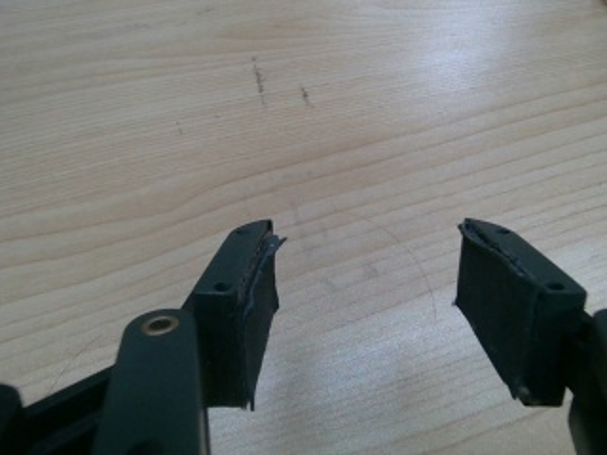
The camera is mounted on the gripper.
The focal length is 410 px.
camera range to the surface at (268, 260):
9.4 centimeters.
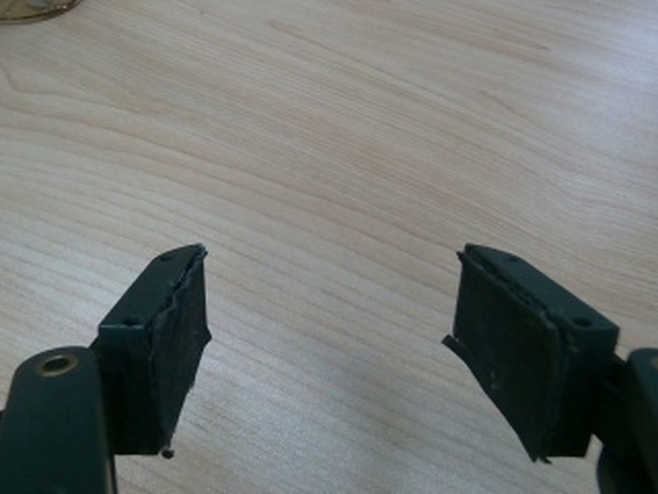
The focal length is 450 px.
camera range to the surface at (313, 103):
20.4 centimeters.
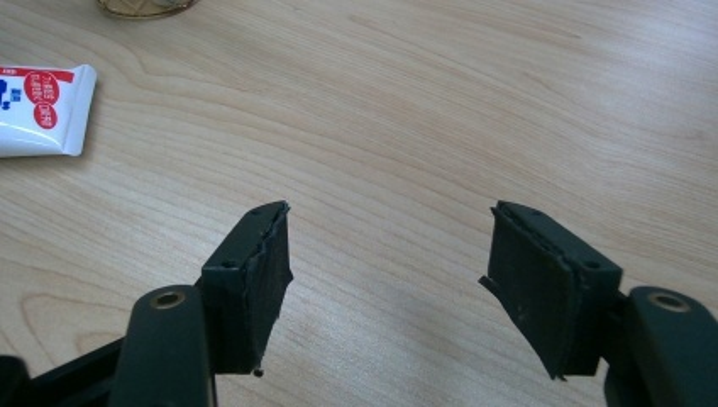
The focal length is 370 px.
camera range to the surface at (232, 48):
21.8 centimeters.
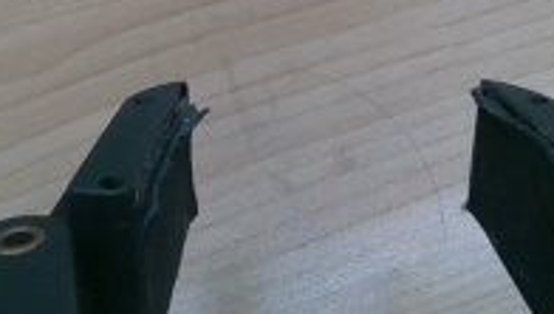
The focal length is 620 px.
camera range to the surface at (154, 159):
8.3 centimeters.
